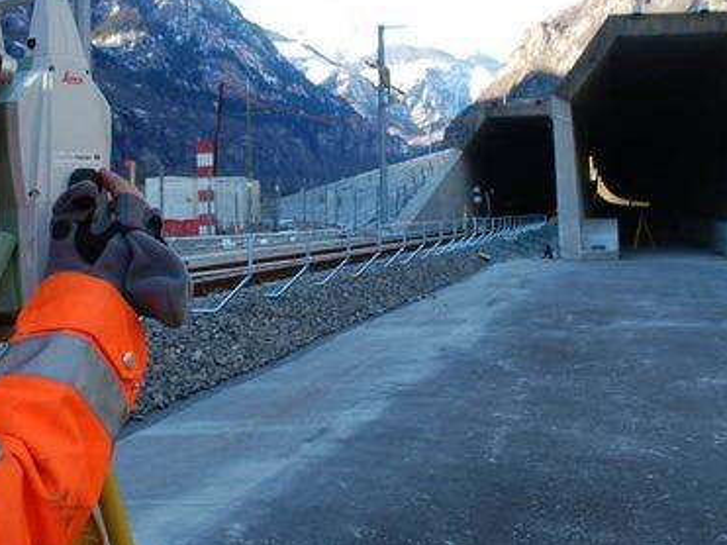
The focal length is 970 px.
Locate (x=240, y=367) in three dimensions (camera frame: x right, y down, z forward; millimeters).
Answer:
(-1244, 957, 9700)

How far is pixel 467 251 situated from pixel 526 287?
7709 millimetres

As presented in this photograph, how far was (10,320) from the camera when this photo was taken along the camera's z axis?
1785 millimetres

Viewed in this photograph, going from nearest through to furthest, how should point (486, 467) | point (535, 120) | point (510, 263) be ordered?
point (486, 467) < point (510, 263) < point (535, 120)

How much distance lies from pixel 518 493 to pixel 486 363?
426 cm

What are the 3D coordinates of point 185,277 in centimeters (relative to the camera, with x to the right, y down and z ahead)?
(-28, 1, 151)

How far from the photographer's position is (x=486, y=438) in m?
6.61

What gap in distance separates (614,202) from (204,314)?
168 ft

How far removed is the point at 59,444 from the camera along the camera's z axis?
1247 mm

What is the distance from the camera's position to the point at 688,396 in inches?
321

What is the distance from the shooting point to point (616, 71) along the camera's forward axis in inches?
1397

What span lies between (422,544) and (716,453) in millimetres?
2650

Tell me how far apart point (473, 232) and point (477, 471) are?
82.8 ft

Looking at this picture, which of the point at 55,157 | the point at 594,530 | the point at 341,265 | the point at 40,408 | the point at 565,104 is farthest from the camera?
the point at 565,104

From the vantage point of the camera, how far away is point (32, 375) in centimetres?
128

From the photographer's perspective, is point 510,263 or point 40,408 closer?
point 40,408

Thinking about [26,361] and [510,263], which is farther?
[510,263]

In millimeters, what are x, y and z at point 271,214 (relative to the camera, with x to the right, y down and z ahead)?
(-4955, -3107, 51686)

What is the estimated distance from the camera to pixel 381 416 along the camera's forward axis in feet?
23.5

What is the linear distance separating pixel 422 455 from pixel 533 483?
773mm

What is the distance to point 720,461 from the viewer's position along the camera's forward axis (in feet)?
20.2

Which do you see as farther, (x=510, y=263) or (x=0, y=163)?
(x=510, y=263)

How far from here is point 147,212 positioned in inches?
61.0
